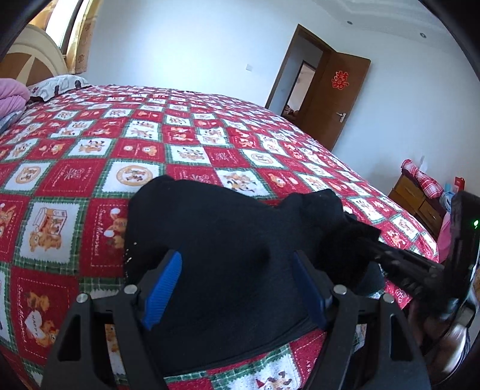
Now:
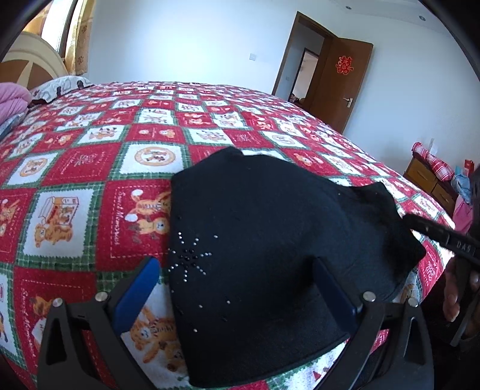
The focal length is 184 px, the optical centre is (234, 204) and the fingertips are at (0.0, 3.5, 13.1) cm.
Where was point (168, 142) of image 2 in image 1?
[149, 160]
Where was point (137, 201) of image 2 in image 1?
[115, 219]
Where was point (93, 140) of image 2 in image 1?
[82, 153]
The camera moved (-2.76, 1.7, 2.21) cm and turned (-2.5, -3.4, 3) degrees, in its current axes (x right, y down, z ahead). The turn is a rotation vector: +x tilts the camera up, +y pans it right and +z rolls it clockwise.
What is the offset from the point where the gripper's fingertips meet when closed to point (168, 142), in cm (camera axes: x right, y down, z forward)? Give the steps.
Match in image 1: (149, 160)
Lens distortion: too large to triangulate
Depth: about 25.0 cm
Right of the camera: about -9.8 cm
Down from the camera: about -9.3 cm
Offset = (right, down, depth) - fingertips = (-9.8, -9.3, 25.0) - (0.0, 3.5, 13.1) = (-9.8, -12.8, 11.9) cm
Between the fingers? no
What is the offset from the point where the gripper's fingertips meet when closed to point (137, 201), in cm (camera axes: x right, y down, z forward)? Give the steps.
Match in image 1: (115, 219)
Lens distortion: too large to triangulate
Depth: about 14.8 cm
Right of the camera: about -8.6 cm
Down from the camera: about -0.3 cm
Offset = (right, down, depth) - fingertips = (-8.6, -0.3, 14.8) - (0.0, 3.5, 13.1) = (-8.6, -3.8, 1.7) cm
Between the fingers? no
